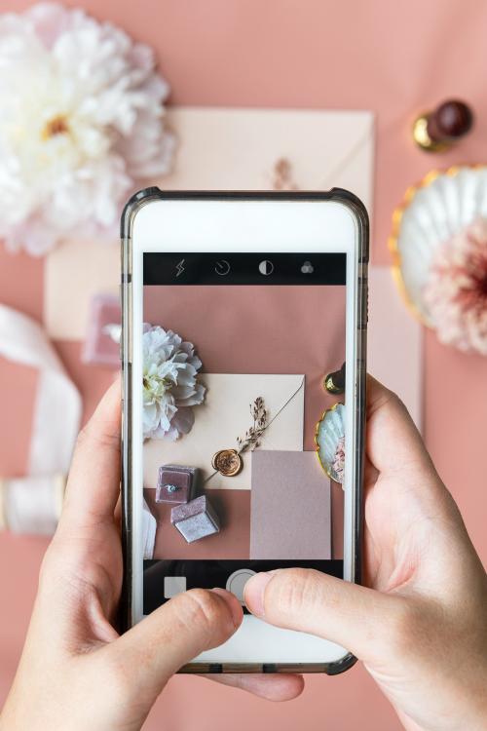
The black phone case at pixel (128, 402) width? Measure in centimeters.
7.5

The smartphone at pixel (243, 403) width? Measure in centimeters.
7.5

how long is the black phone case at pixel (128, 402)
Measure in centimeters.
15.0

Along whichever side is longest, how long is the smartphone at pixel (243, 403)? Measure in centimeters.
15.1

The length of the beige envelope on table at pixel (222, 169) is what? Measure in centimeters.
16.9

depth of the beige envelope on table at pixel (222, 169)
Measure in centimeters.
49.3

